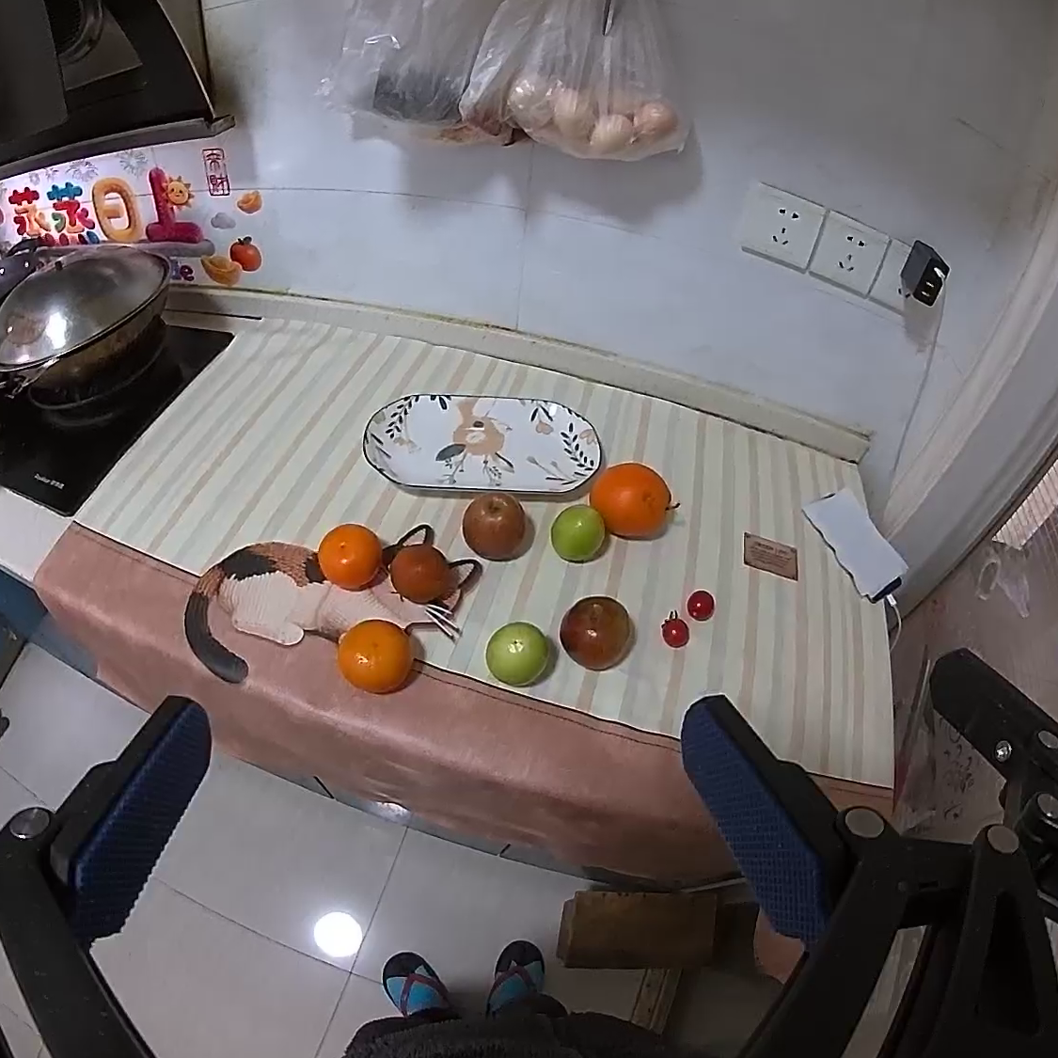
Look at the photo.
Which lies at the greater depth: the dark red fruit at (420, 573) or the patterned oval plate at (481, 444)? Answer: The patterned oval plate.
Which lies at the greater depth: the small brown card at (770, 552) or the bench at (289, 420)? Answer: The bench.
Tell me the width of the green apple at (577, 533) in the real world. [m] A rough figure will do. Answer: Approximately 0.06 m.
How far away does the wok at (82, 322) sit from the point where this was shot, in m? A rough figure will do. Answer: Approximately 0.61 m.
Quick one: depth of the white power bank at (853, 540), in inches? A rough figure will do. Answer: Approximately 23 in.
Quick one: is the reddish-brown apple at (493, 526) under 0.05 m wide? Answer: Nope.
